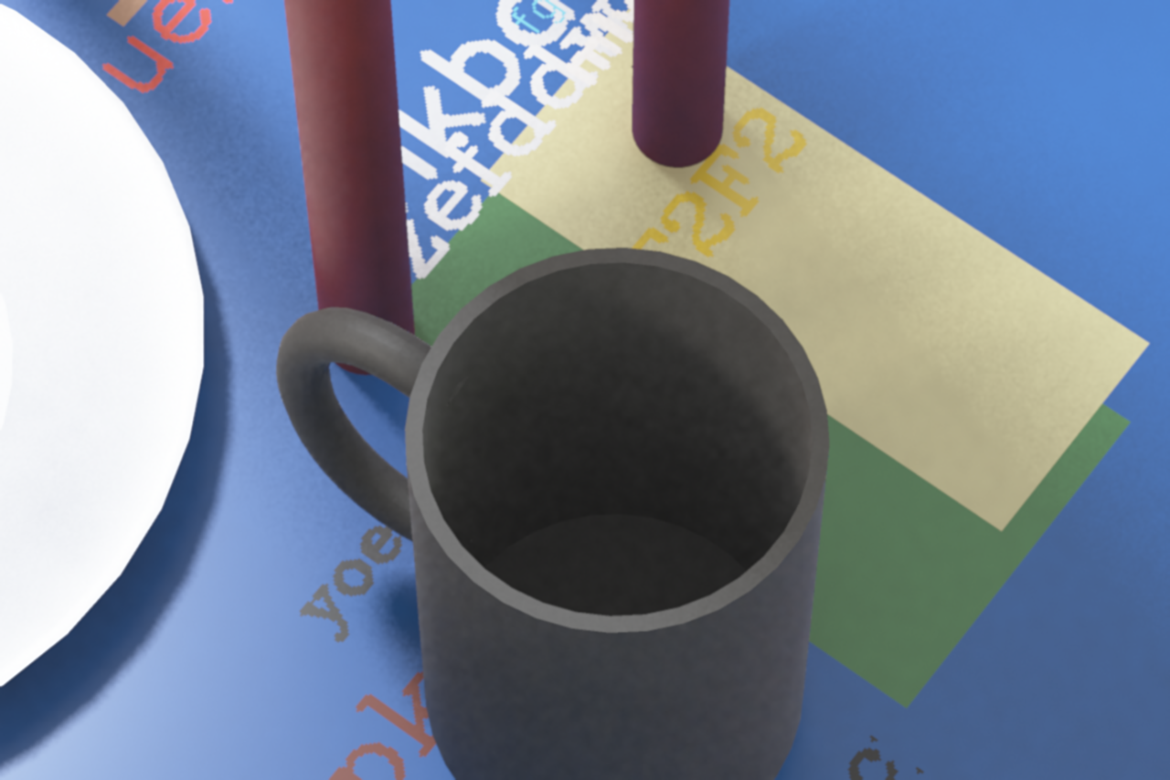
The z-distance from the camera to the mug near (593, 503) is 97.0cm.
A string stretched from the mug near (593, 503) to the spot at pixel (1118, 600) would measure 10.4cm.
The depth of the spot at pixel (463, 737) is 92.6cm.
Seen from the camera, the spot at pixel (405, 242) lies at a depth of 95.4cm.
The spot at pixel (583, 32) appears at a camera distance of 102.6cm.
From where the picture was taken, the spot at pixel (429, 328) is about 99.7cm away.
